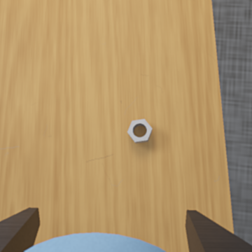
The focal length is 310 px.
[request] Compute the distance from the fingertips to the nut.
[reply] 13.2 cm
